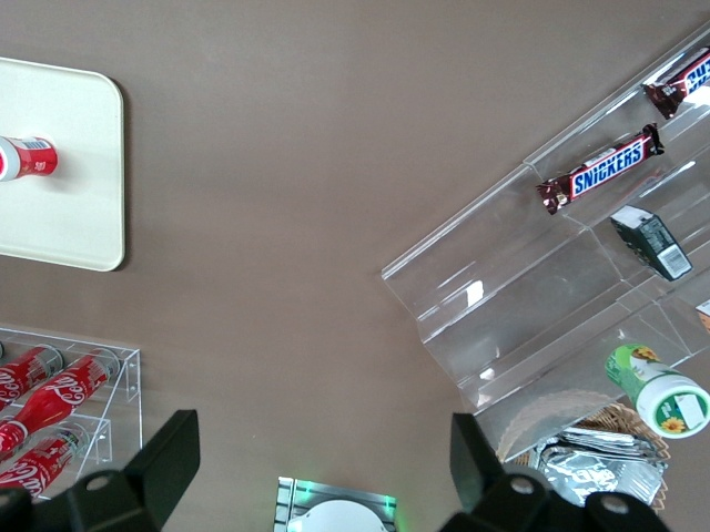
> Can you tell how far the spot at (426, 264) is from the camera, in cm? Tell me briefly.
About 58.8 cm from the camera.
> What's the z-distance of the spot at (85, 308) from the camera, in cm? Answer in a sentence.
The camera is 65.2 cm from the spot at (85, 308).
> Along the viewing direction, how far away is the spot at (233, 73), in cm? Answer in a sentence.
It's 53.4 cm away.
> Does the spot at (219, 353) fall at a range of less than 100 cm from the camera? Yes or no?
Yes.
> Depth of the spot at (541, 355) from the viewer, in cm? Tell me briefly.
Estimated at 60.9 cm.
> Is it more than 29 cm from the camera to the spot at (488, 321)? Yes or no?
Yes.
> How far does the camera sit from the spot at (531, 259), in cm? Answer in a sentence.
It's about 57.9 cm away.
